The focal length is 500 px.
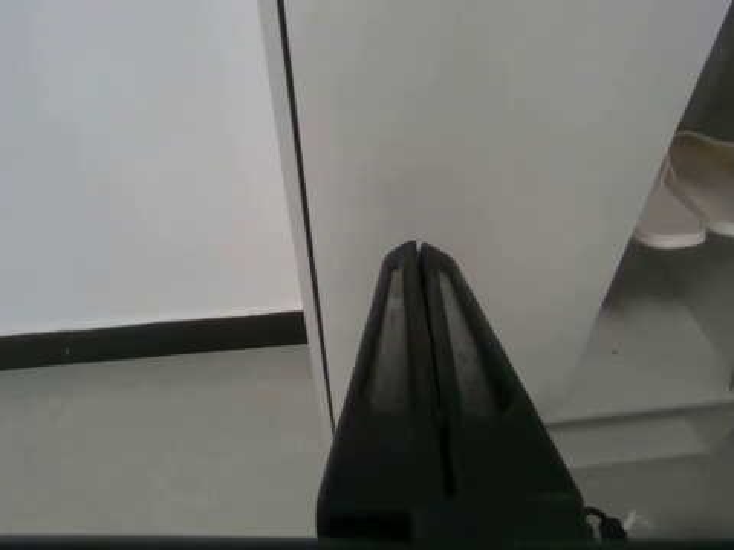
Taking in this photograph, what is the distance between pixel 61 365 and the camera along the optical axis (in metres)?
0.79

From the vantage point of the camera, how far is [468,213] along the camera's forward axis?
34.1 cm

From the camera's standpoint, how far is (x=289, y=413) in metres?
0.73

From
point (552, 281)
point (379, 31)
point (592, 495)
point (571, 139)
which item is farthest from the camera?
point (592, 495)

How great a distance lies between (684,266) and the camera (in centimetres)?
68.5

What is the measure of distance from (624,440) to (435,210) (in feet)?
1.72

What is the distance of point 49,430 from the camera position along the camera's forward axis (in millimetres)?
721

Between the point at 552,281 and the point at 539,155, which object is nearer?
the point at 539,155

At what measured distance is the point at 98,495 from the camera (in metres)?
0.66

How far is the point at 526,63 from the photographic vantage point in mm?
277

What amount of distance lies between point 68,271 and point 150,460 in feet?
0.93

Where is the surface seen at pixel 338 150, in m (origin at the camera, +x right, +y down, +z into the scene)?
(-0.016, -0.072, 0.293)

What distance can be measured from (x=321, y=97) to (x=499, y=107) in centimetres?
10.4

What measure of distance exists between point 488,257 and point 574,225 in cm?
6.6

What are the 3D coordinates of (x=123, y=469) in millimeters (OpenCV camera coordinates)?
(-331, 265, 680)

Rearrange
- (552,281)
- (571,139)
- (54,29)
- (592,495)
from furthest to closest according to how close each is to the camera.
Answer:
1. (592,495)
2. (54,29)
3. (552,281)
4. (571,139)

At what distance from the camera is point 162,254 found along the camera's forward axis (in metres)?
0.69

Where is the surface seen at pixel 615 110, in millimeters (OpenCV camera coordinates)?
(152, -101, 303)

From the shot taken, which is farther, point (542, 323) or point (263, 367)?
point (263, 367)

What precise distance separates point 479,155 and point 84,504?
0.67 metres

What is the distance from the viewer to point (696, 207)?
47.6 cm

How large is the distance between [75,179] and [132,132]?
0.10 metres

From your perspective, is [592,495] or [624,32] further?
[592,495]
